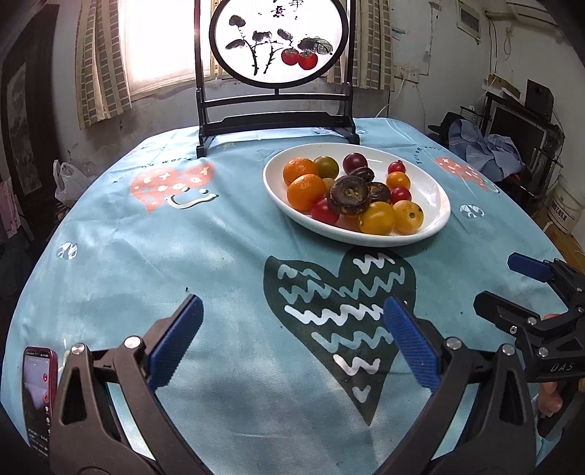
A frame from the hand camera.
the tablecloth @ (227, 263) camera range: 20.8 cm
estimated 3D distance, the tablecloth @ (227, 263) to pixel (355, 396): 16.1 cm
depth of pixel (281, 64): 39.0 cm
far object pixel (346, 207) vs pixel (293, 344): pixel (346, 207)
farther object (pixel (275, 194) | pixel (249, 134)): pixel (249, 134)
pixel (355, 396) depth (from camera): 11.8 cm
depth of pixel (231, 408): 11.1 cm
